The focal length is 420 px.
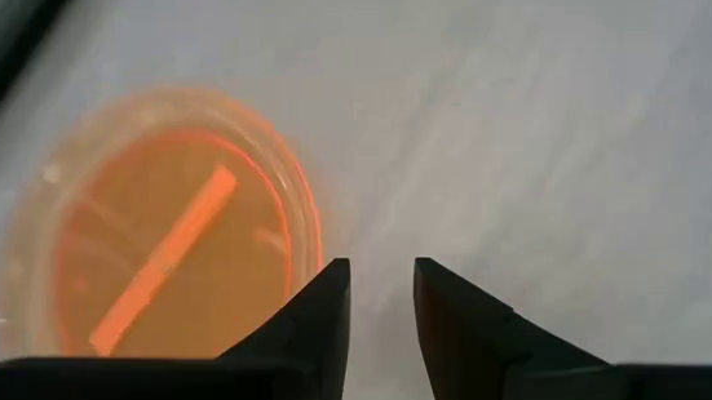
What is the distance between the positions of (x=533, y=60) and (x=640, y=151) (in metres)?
0.056

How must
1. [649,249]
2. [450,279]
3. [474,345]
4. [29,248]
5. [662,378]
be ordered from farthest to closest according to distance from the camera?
[29,248], [649,249], [450,279], [474,345], [662,378]

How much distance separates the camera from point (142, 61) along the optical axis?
0.231m

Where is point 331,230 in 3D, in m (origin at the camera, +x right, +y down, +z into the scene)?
(-0.011, 0.013, 0.182)

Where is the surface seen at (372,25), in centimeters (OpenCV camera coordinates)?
(0.8, -8.5, 20.2)

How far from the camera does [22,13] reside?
264 mm

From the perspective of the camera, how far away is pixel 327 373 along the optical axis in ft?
0.198

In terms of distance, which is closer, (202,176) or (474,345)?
(474,345)

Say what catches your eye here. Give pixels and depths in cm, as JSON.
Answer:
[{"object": "small orange plate", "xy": [157, 243], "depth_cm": 19.9}]

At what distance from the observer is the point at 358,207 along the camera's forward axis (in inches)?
7.21

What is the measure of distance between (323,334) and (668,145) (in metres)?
0.163

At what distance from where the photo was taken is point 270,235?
186 mm

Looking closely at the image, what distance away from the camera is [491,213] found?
0.559 ft

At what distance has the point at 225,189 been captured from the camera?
19.7 cm

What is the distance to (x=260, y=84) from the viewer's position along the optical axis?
209 millimetres

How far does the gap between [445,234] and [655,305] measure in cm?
7.7

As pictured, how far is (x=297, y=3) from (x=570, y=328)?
194mm
